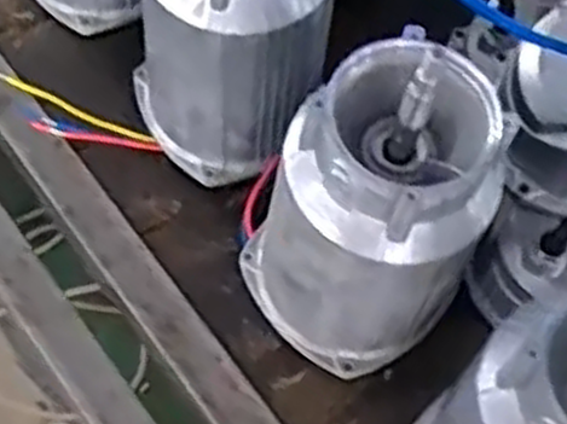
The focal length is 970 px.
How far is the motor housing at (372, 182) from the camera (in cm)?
56.0
